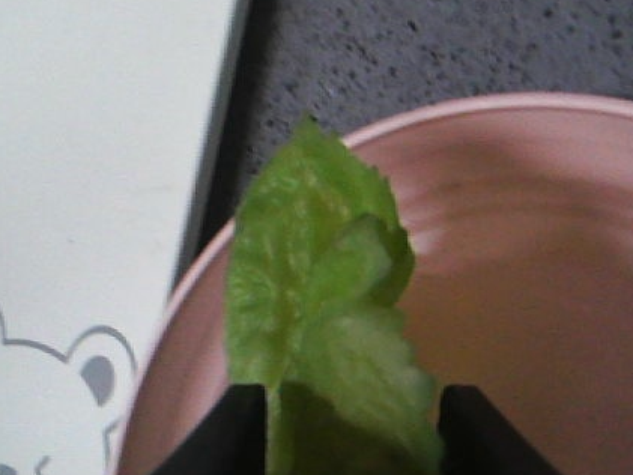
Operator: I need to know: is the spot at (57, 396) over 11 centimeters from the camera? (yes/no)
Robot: yes
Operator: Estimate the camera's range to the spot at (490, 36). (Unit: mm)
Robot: 187 millimeters
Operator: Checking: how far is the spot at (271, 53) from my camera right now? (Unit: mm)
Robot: 229 millimeters
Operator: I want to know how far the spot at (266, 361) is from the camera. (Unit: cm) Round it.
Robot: 13 centimeters
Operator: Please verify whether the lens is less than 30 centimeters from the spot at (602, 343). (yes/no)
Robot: yes
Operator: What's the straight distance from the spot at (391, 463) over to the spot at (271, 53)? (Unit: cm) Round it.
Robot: 15 centimeters
